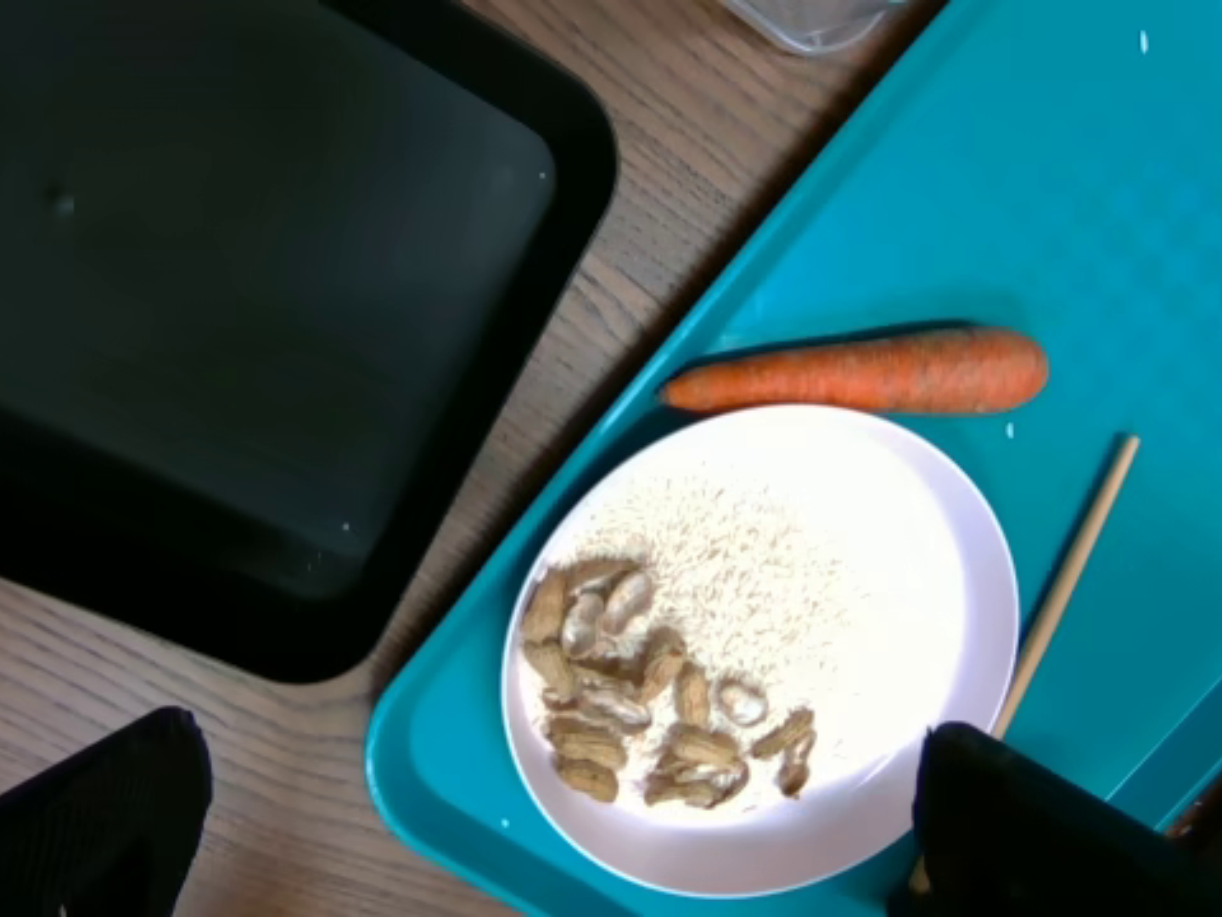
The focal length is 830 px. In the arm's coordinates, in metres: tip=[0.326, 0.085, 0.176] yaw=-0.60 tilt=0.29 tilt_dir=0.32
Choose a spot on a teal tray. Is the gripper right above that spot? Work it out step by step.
Teal tray: pixel (1090, 187)
Where the gripper would land: (469, 452)
Error right in the picture ≈ 0.212 m
Error up in the picture ≈ 0.083 m
Picture right, in the arm's axes = (cos(yaw), sin(yaw)) = (cos(-0.60), sin(-0.60)) = (0.825, -0.565)
Picture up, in the arm's axes = (-sin(yaw), cos(yaw)) = (0.565, 0.825)
Move = error right · picture right + error up · picture up = 0.212 · (0.825, -0.565) + 0.083 · (0.565, 0.825) = (0.222, -0.051) m
Goal = tip + move = (0.326, 0.085) + (0.222, -0.051) = (0.548, 0.034) m
Distance to move = √(0.222² + (-0.051)²) = 0.228 m
Lined up (within 0.02 m)? 0.228 ≥ 0.02, so no
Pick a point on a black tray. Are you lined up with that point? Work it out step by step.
Black tray: pixel (164, 250)
Where the gripper would land: (469, 452)
Error right in the picture ≈ -0.086 m
Error up in the picture ≈ 0.059 m
Picture right, in the arm's axes = (cos(yaw), sin(yaw)) = (cos(-0.60), sin(-0.60)) = (0.825, -0.565)
Picture up, in the arm's axes = (-sin(yaw), cos(yaw)) = (0.565, 0.825)
Move = error right · picture right + error up · picture up = -0.086 · (0.825, -0.565) + 0.059 · (0.565, 0.825) = (-0.038, 0.097) m
Goal = tip + move = (0.326, 0.085) + (-0.038, 0.097) = (0.288, 0.182) m
Distance to move = √((-0.038)² + 0.097²) = 0.104 m
Lined up (within 0.02 m)? 0.104 ≥ 0.02, so no
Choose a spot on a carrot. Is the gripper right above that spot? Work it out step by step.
Carrot: pixel (961, 370)
Where the gripper would land: (469, 452)
Error right in the picture ≈ 0.160 m
Error up in the picture ≈ 0.023 m
Picture right, in the arm's axes = (cos(yaw), sin(yaw)) = (cos(-0.60), sin(-0.60)) = (0.825, -0.565)
Picture up, in the arm's axes = (-sin(yaw), cos(yaw)) = (0.565, 0.825)
Move = error right · picture right + error up · picture up = 0.160 · (0.825, -0.565) + 0.023 · (0.565, 0.825) = (0.145, -0.071) m
Goal = tip + move = (0.326, 0.085) + (0.145, -0.071) = (0.471, 0.014) m
Distance to move = √(0.145² + (-0.071)²) = 0.161 m
Lined up (within 0.02 m)? 0.161 ≥ 0.02, so no
